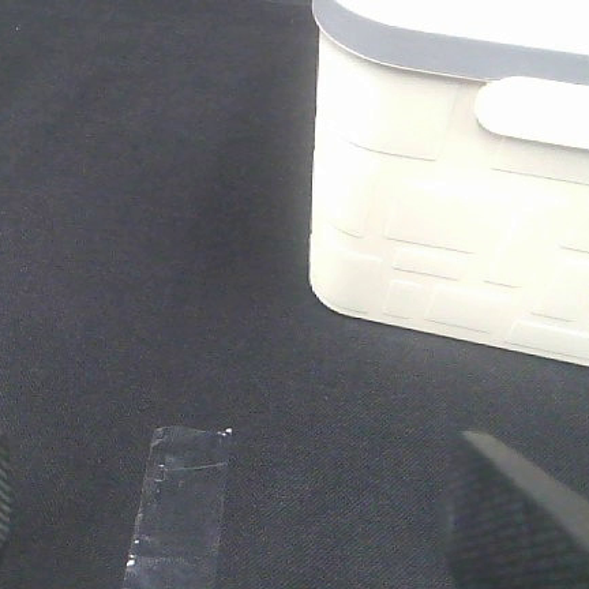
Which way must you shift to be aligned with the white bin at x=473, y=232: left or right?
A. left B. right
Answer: B
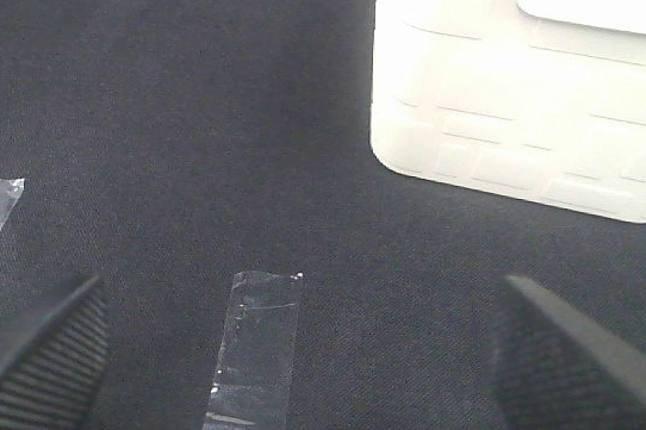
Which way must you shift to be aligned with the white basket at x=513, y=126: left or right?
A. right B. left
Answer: A
